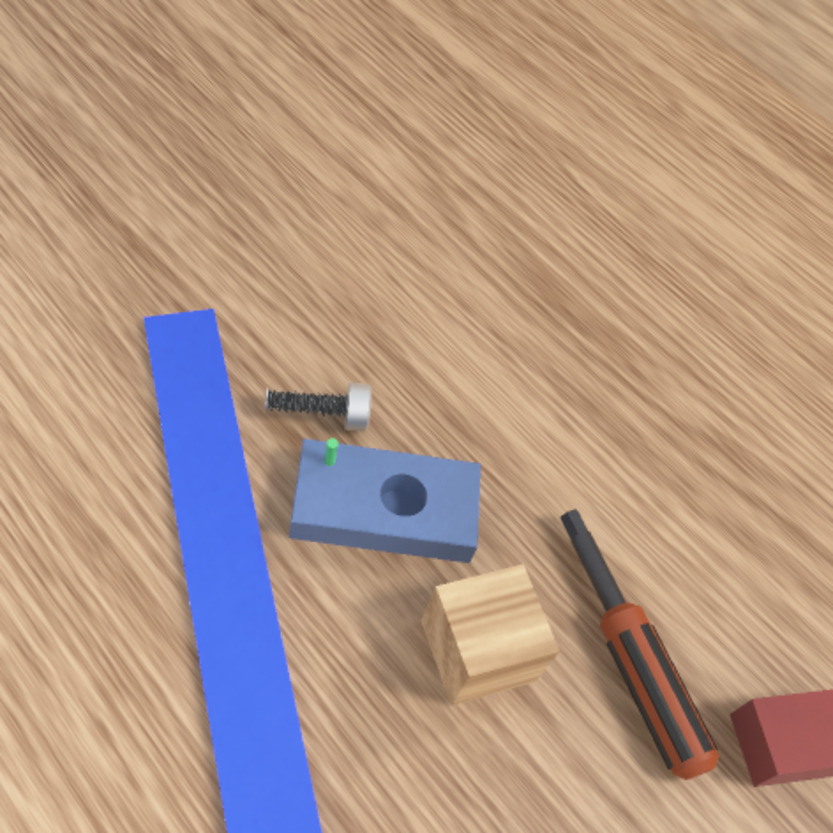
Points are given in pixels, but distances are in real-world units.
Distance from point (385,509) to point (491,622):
6.1 cm
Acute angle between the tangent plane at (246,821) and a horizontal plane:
0 deg
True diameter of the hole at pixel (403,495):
1.8 cm
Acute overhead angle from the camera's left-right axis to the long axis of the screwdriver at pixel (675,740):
68 deg
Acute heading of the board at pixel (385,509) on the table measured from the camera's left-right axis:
4 deg
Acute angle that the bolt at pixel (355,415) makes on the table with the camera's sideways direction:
0 deg
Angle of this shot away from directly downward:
33 deg
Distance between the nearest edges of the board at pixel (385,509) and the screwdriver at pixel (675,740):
3.2 cm
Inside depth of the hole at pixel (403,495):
1.3 cm
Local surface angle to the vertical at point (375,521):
89 deg
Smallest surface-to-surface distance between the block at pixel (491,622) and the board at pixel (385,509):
1.7 cm
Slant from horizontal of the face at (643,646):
8 deg
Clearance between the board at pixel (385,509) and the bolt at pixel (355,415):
1.1 cm
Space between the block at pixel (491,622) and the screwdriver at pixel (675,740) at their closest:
2.8 cm
